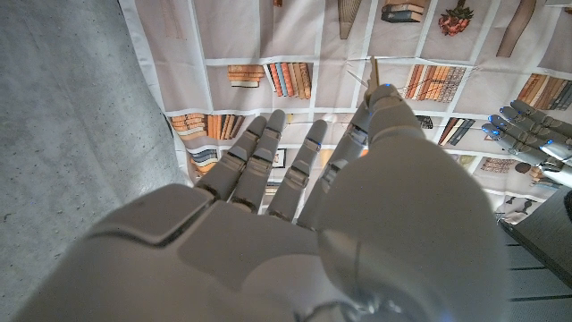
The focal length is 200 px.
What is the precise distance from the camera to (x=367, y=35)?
606 mm

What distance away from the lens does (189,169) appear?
840mm

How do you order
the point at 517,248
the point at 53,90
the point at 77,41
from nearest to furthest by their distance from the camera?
the point at 53,90, the point at 77,41, the point at 517,248

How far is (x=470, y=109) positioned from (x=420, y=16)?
0.375 meters

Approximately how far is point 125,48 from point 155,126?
26.9 cm

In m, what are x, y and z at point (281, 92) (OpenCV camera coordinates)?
(-0.029, -0.241, 0.691)

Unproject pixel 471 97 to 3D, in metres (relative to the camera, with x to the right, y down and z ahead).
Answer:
(0.643, -0.228, 0.703)

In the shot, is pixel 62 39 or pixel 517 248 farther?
pixel 517 248

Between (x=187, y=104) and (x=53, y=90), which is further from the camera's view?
(x=187, y=104)

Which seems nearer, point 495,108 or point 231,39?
point 231,39

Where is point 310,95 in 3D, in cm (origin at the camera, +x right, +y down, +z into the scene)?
(7.4, -23.4, 69.5)

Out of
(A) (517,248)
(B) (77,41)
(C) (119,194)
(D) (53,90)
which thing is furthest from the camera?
(A) (517,248)

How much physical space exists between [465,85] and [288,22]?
629 mm

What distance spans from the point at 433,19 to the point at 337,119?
376 mm

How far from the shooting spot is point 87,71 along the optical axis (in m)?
0.545

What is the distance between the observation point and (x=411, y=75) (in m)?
0.666

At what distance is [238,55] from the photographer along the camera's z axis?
630 mm

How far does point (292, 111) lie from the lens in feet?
2.381

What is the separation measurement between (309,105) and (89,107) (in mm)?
648

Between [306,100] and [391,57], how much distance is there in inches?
11.69

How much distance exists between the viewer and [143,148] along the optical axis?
768 millimetres

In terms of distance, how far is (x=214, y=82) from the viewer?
0.676m

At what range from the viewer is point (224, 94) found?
0.697m
